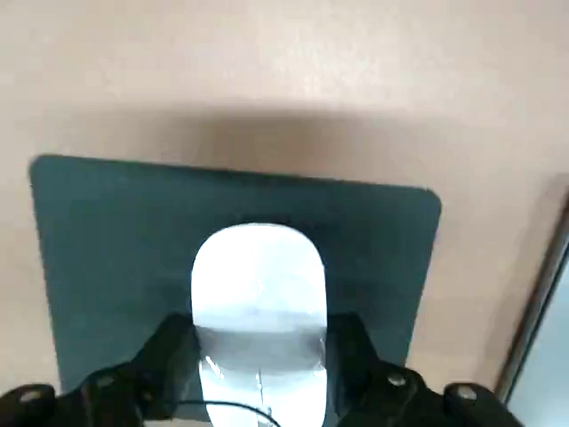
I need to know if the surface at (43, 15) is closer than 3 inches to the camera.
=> nope
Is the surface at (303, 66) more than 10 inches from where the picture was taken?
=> nope
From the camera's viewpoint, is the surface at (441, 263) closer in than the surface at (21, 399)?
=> nope
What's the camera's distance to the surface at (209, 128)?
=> 6.4 inches
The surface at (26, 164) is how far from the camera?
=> 6.7 inches
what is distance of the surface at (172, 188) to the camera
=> 6.7 inches
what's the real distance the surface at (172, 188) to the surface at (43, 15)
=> 3.6 inches
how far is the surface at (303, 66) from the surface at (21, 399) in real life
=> 5.9 inches
